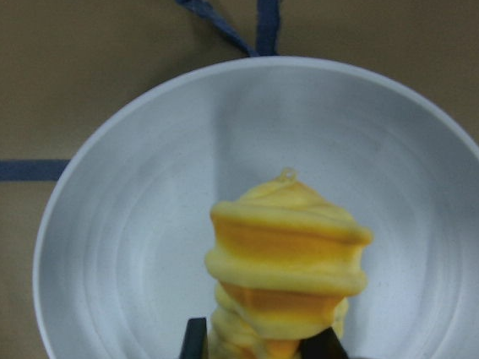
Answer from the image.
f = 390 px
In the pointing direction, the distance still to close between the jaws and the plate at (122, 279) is 28 millimetres.
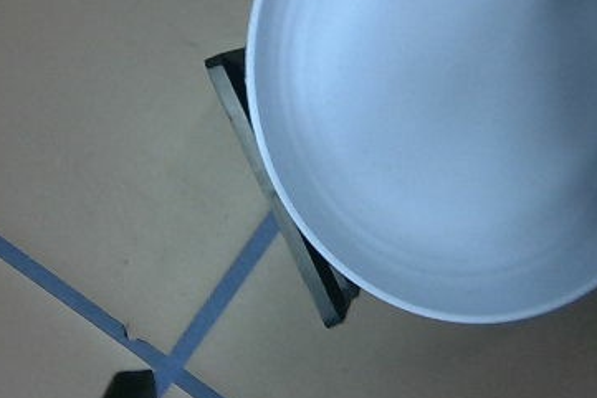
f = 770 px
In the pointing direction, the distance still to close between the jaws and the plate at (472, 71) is 192 millimetres.
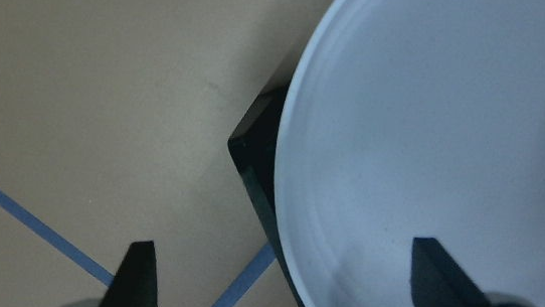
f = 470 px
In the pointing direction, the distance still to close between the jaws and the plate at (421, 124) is 50 millimetres.
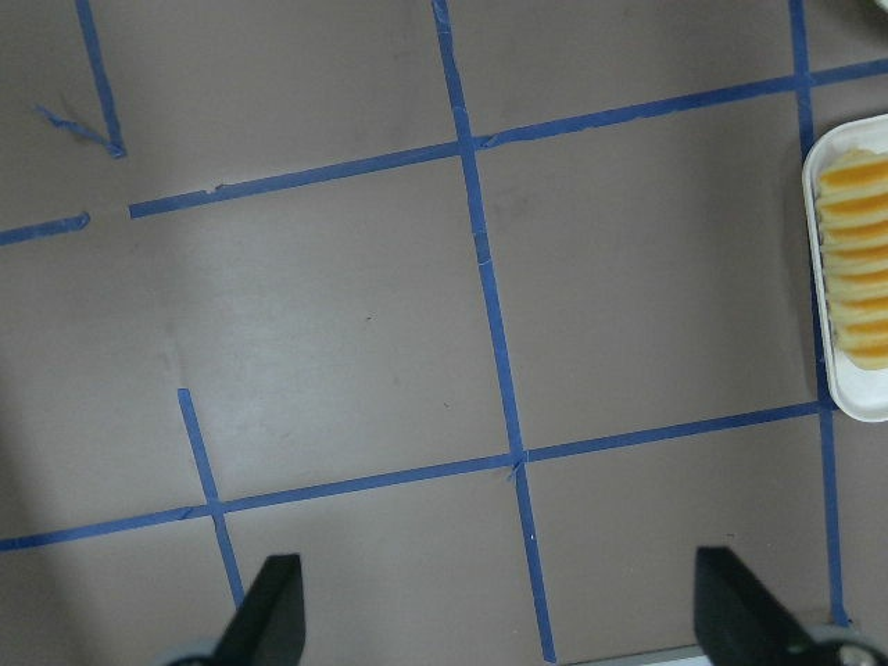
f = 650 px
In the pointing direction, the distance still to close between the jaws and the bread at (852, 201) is 281 millimetres.
